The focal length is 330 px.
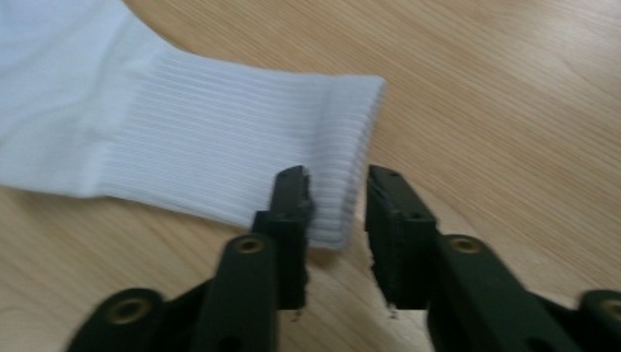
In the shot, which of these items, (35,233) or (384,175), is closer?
(384,175)

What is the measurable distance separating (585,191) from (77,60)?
0.23 meters

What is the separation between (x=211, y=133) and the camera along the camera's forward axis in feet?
0.47

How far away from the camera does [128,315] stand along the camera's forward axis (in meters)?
0.05

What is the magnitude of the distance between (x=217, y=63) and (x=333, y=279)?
11.0 cm

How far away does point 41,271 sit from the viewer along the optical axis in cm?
12.6

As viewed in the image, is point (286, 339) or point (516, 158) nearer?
point (286, 339)

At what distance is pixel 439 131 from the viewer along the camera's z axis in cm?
14.4

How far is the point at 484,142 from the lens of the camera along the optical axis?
0.14 m

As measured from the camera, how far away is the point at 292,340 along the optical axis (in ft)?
0.37

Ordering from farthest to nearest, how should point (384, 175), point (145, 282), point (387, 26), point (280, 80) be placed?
1. point (387, 26)
2. point (280, 80)
3. point (145, 282)
4. point (384, 175)

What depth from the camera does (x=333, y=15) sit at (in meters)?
0.17

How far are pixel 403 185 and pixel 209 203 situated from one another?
7.9 centimetres

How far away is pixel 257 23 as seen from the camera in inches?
6.87

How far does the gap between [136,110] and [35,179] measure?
4.8cm

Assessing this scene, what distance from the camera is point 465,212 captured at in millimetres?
130

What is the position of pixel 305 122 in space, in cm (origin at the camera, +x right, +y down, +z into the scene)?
(-0.2, -2.3, 14.1)

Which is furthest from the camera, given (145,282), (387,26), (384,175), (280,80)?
(387,26)

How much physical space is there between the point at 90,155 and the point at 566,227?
0.20 m

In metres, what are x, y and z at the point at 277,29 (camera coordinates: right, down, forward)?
(-0.018, -0.078, 0.172)

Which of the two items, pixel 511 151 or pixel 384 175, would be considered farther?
pixel 511 151

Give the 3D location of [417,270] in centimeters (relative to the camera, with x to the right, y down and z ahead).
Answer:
(2.4, 2.2, 7.5)

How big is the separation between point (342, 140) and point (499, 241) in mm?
73
